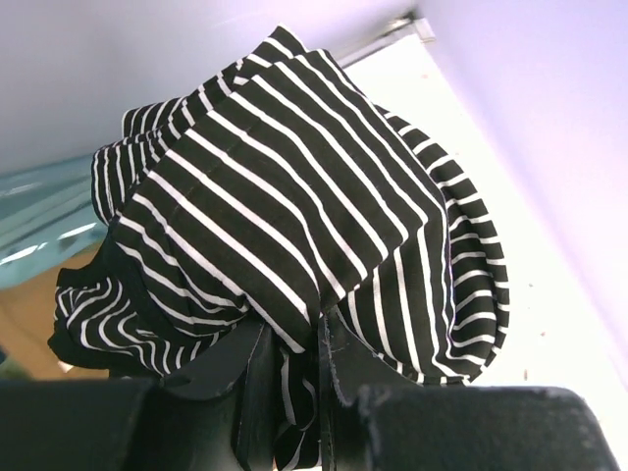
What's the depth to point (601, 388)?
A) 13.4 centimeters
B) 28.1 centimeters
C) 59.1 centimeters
C) 59.1 centimeters

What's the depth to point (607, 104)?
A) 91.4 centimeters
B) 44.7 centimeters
B) 44.7 centimeters

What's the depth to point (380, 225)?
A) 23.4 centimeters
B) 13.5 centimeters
B) 13.5 centimeters

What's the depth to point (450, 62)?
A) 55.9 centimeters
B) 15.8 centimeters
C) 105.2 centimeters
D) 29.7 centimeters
A) 55.9 centimeters

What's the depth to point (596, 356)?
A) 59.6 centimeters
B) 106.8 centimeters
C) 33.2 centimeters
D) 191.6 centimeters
A) 59.6 centimeters

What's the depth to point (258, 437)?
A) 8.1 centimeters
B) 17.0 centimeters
A) 8.1 centimeters

